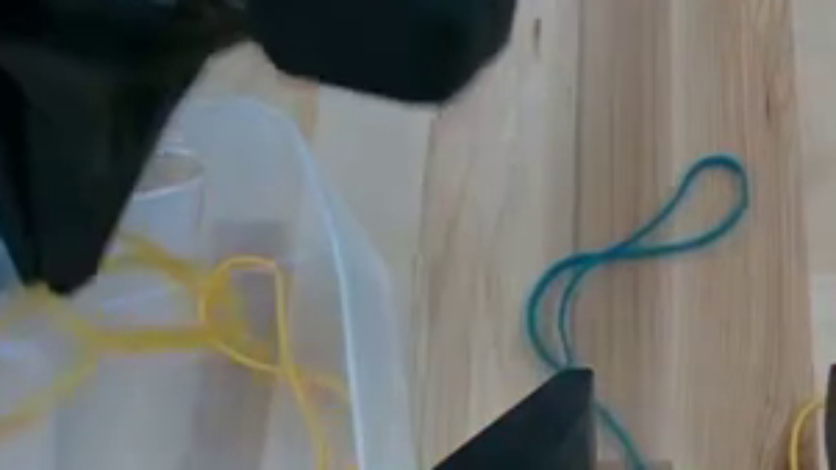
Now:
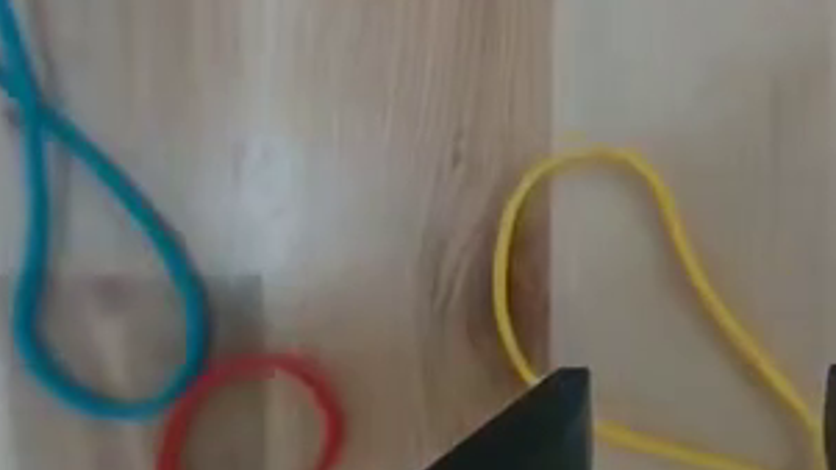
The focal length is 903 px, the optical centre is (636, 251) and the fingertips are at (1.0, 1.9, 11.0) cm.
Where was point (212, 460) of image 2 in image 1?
out of view
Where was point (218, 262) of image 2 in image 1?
[650, 454]
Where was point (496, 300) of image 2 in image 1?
out of view
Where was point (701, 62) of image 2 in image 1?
out of view
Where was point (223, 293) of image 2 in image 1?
[653, 469]
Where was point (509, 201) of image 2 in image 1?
[795, 423]
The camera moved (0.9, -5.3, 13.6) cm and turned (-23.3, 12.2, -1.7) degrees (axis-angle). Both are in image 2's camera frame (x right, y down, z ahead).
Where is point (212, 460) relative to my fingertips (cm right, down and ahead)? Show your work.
Same point in image 1: out of view, so can't triangulate
Estimated depth ≈ 13.6 cm
Right of the camera = (x - centre x) × depth / focal length = (212 - 636) × 13.6 / 903 = -6.4 cm
Down from the camera = (y - centre y) × depth / focal length = (460 - 251) × 13.6 / 903 = 3.1 cm
Offset = (right, down, depth) - fingertips = (-6.4, 3.1, 13.6) - (1.0, 1.9, 11.0) = (-7.4, 1.2, 2.6) cm
Between the fingers? no
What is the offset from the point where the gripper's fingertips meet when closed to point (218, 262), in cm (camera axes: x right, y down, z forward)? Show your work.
Same point in image 1: (650, 454)
Lens distortion: small
With the camera's turn undone = (650, 454) rotated by (23.3, -12.2, 1.7) degrees = (453, 78)
Disparity in x = 453 - 218 = 235 px
Pixels from centre = 453 - 636 = -183 px
Depth = (focal length × move right - pixels from centre × move ahead) / disparity = (903 × 0.9 - (-183) × 13.6) / 235 = (812.7 - (-2488.8)) / 235 = 3301.5 / 235 = 14.0 cm
Right of the camera = (x - centre x) × depth / focal length = (218 - 636) × 14.0 / 903 = -6.5 cm
Down from the camera = (y - centre y) × depth / focal length = (262 - 251) × 14.0 / 903 = 0.2 cm
Offset = (right, down, depth) - fingertips = (-6.5, 0.2, 14.0) - (1.0, 1.9, 11.0) = (-7.5, -1.7, 3.0) cm
Between the fingers? no
